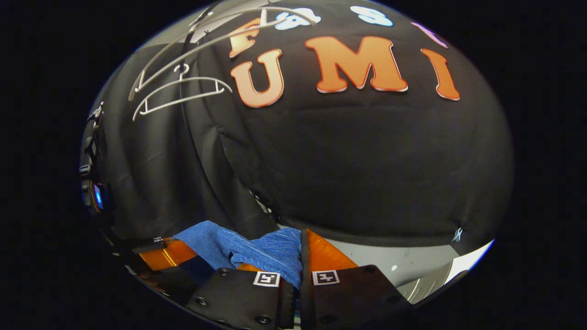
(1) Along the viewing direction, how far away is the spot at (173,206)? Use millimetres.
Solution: About 597 mm from the camera.
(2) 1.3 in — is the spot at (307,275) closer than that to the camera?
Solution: nope
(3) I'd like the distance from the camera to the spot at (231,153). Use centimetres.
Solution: Approximately 94.2 cm.
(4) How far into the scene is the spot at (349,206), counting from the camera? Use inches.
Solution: The depth is 31.2 in.
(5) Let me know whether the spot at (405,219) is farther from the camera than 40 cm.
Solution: yep
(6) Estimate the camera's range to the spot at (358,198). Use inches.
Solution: Roughly 28.9 in from the viewpoint.
